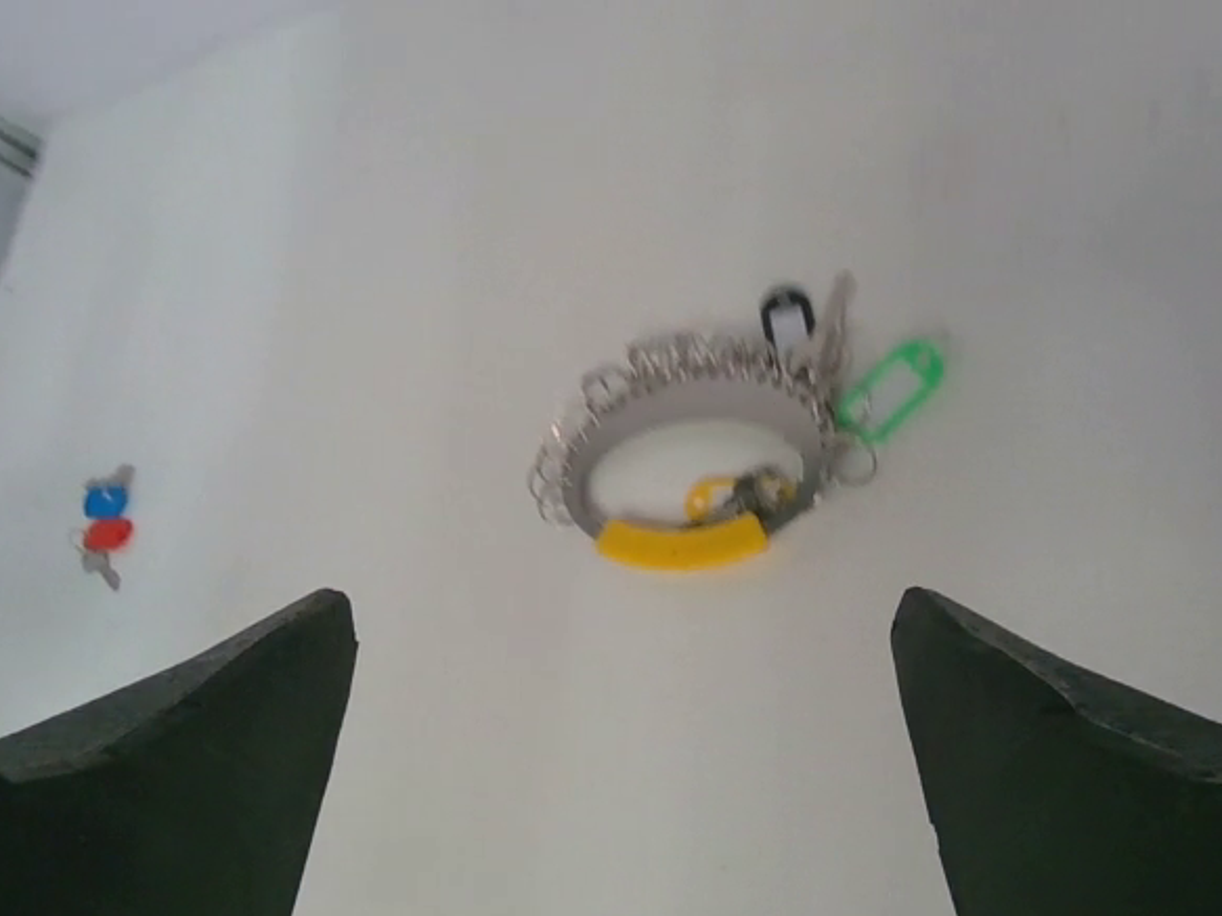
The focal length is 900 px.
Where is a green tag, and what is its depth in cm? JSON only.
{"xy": [917, 357], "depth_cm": 36.3}
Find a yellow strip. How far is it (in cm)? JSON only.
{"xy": [707, 546], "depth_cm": 36.9}
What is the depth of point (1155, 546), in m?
0.302
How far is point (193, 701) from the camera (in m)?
0.095
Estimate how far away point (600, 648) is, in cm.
39.2
